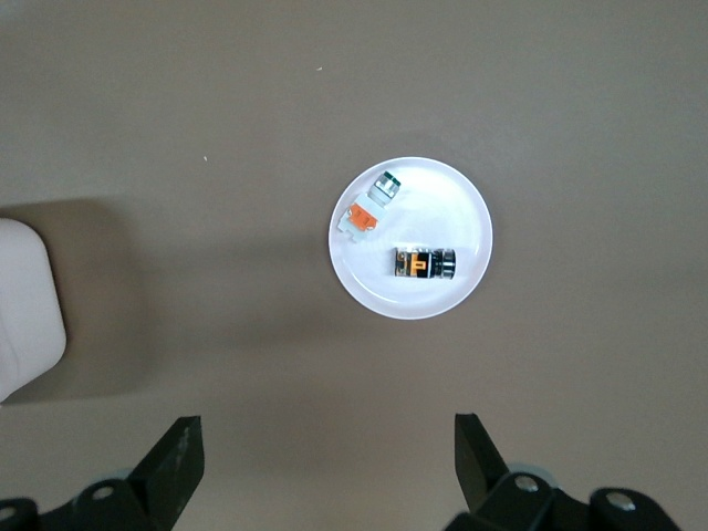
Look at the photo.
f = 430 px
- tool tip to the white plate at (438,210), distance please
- About 363 mm
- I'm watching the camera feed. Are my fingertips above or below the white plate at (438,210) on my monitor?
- Below
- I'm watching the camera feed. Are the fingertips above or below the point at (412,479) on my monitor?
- Above
